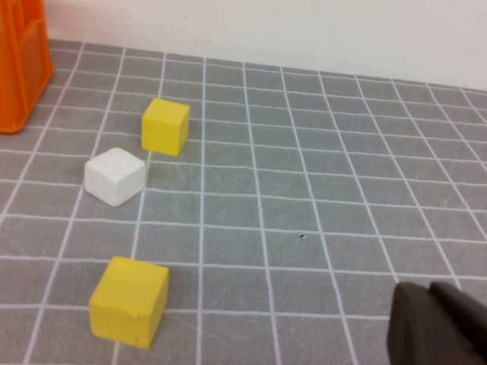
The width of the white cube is 1.9 in.
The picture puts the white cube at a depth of 14.1 in.
